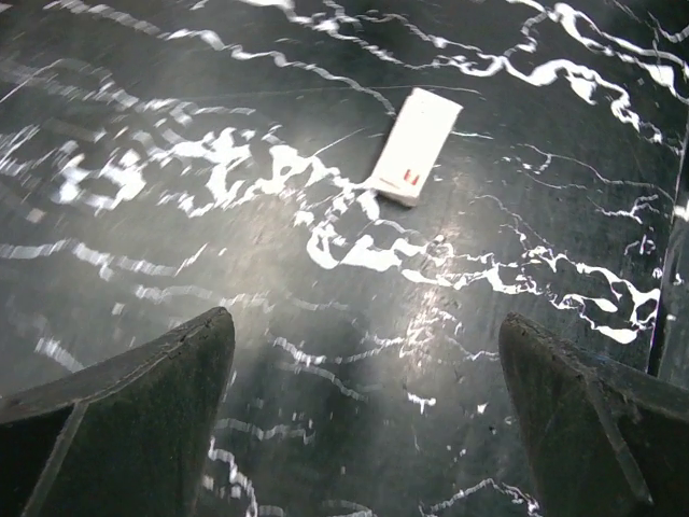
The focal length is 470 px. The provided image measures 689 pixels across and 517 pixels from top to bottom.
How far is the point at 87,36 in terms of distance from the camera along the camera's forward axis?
0.859 ft

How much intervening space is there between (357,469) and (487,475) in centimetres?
7.2

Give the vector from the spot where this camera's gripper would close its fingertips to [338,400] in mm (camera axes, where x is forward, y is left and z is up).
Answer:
(97, 10, -56)

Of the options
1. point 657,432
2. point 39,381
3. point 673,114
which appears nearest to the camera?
point 657,432

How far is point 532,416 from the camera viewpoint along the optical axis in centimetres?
11.5

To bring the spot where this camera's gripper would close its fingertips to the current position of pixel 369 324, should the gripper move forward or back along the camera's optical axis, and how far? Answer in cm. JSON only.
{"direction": "forward", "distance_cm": 10.5}

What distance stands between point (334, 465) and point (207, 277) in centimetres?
11.9

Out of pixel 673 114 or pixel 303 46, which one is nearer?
pixel 303 46

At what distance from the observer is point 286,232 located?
0.844 ft

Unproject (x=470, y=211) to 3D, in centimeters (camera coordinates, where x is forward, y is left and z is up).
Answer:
(27.0, -7.5, 2.7)

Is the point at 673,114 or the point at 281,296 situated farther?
the point at 673,114

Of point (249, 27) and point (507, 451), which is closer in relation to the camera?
point (507, 451)

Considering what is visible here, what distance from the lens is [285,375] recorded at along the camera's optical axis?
0.246 m

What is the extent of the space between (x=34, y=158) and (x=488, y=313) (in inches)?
10.10

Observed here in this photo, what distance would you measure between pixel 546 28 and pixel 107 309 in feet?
1.019

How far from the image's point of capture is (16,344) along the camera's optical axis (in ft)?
0.772

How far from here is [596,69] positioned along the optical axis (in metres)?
0.294

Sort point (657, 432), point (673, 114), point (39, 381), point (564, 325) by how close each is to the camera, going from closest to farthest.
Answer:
1. point (657, 432)
2. point (39, 381)
3. point (564, 325)
4. point (673, 114)

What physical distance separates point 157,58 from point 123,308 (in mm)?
138

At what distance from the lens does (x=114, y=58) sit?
0.261 metres

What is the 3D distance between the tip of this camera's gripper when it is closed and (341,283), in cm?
10.7

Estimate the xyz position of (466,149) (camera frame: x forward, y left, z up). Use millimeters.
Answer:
(275, -74, 65)

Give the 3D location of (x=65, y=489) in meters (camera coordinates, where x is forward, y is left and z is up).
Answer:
(0.070, 0.041, -0.034)

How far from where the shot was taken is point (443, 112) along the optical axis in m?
0.256

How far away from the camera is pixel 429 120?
0.255 m

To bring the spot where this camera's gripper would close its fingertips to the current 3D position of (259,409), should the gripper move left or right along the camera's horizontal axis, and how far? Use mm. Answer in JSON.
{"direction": "left", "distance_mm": 50}

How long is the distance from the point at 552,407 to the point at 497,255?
0.574 feet
